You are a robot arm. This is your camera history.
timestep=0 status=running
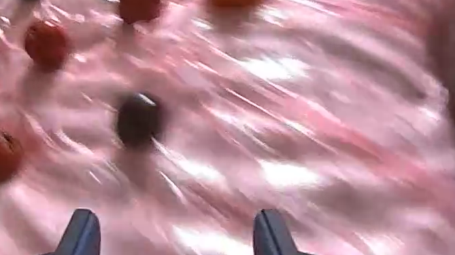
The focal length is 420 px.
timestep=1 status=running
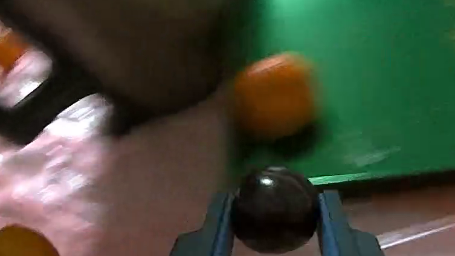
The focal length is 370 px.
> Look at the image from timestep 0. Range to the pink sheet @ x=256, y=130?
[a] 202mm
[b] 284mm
[a]
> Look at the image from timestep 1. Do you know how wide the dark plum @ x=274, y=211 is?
27mm
